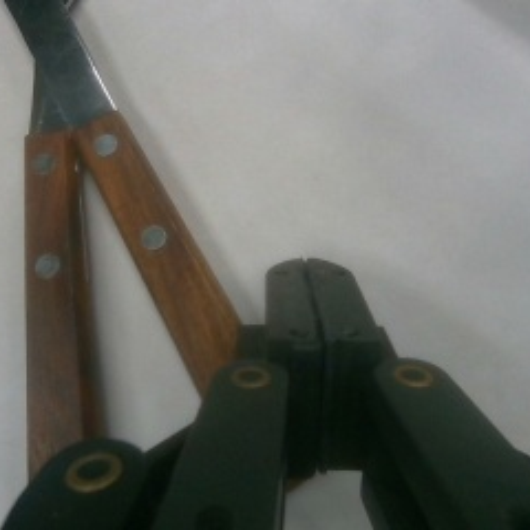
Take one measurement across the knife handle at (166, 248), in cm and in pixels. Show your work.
True span ≈ 1.4 cm
Edge pixels: (135, 264), (190, 237)
Span in the image = √((190 − 135)² + (264 − 237)²) = 61 px
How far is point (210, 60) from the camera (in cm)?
13.4
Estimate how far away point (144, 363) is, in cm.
11.5
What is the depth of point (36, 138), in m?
0.112
